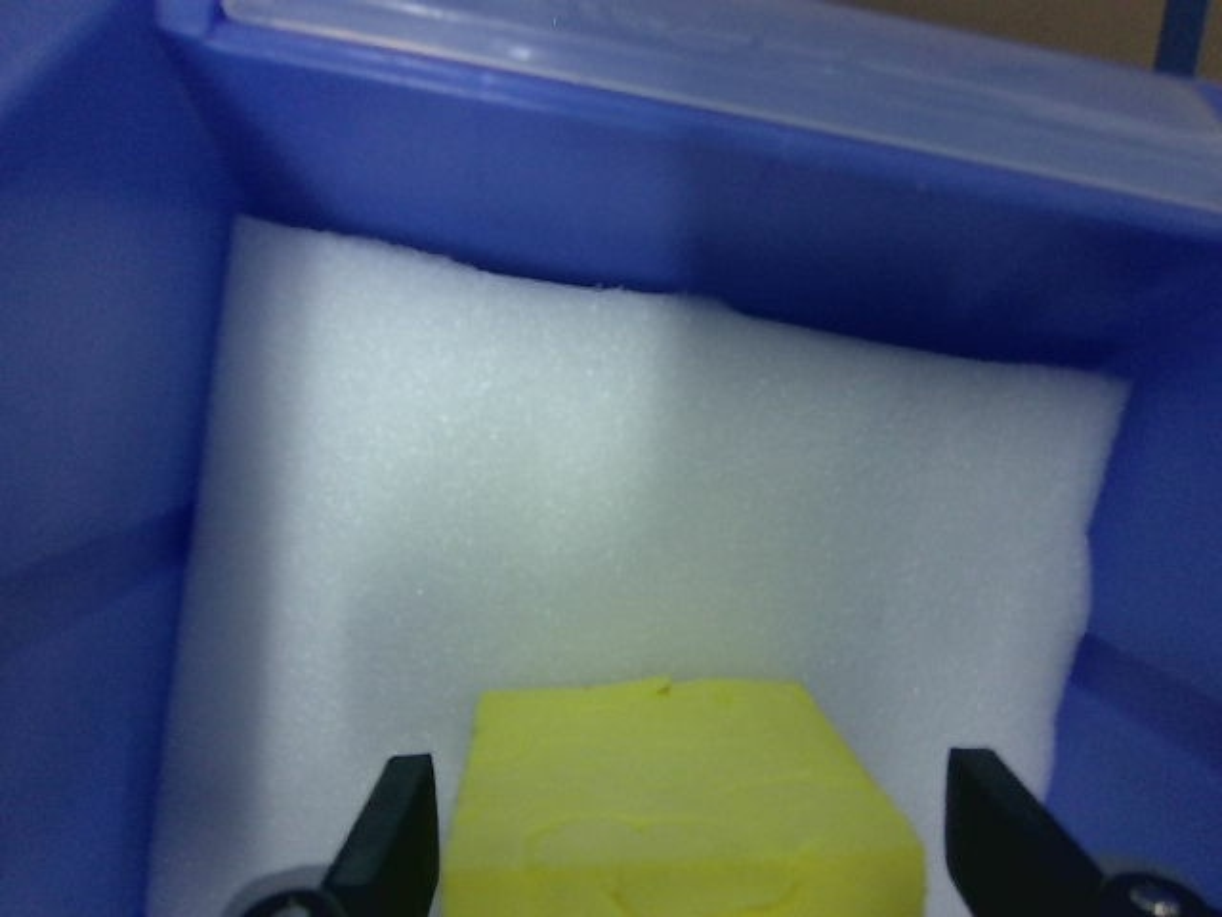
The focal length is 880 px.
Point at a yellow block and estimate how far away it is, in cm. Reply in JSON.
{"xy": [655, 797], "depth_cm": 12.7}
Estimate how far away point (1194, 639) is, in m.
0.150
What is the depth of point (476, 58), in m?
0.123
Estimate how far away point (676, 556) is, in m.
0.169
